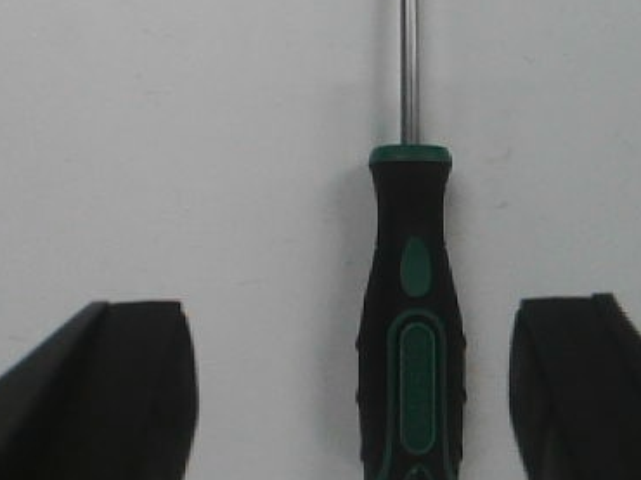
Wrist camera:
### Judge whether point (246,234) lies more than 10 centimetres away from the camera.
yep

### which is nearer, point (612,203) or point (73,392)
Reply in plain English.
Closer: point (73,392)

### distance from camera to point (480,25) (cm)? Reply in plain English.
The depth is 27.3 centimetres.

